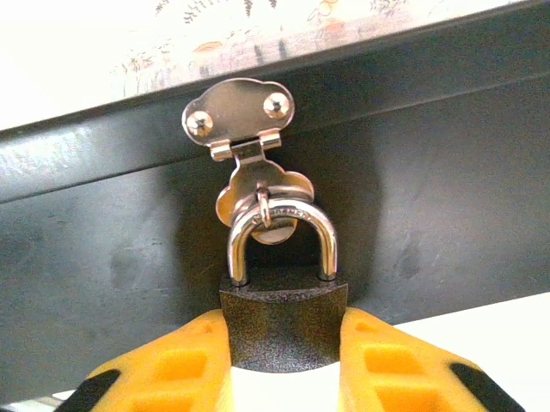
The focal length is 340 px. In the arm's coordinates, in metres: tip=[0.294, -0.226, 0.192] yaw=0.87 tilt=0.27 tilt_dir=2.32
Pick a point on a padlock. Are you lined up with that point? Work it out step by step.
Padlock: pixel (281, 326)
Going straight down, the gripper lands at: (284, 328)
Error right in the image ≈ -0.001 m
Error up in the image ≈ 0.011 m
Image right, in the arm's axes = (cos(yaw), sin(yaw)) = (cos(0.87), sin(0.87)) = (0.645, 0.764)
Image up, in the arm's axes = (-sin(yaw), cos(yaw)) = (-0.764, 0.645)
Move = error right × image right + error up × image up = -0.001 × (0.645, 0.764) + 0.011 × (-0.764, 0.645) = (-0.009, 0.006) m
Goal = tip + move = (0.294, -0.226) + (-0.009, 0.006) = (0.285, -0.220) m
Distance to move = √((-0.009)² + 0.006²) = 0.011 m
Lined up (within 0.02 m)? 0.011 < 0.02, so yes
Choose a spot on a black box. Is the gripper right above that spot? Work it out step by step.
Black box: pixel (448, 189)
Going straight down, the gripper lands at: (284, 328)
Error right in the image ≈ 0.039 m
Error up in the image ≈ 0.039 m
Image right, in the arm's axes = (cos(yaw), sin(yaw)) = (cos(0.87), sin(0.87)) = (0.645, 0.764)
Image up, in the arm's axes = (-sin(yaw), cos(yaw)) = (-0.764, 0.645)
Move = error right × image right + error up × image up = 0.039 × (0.645, 0.764) + 0.039 × (-0.764, 0.645) = (-0.005, 0.055) m
Goal = tip + move = (0.294, -0.226) + (-0.005, 0.055) = (0.289, -0.171) m
Distance to move = √((-0.005)² + 0.055²) = 0.055 m
Lined up (within 0.02 m)? 0.055 ≥ 0.02, so no
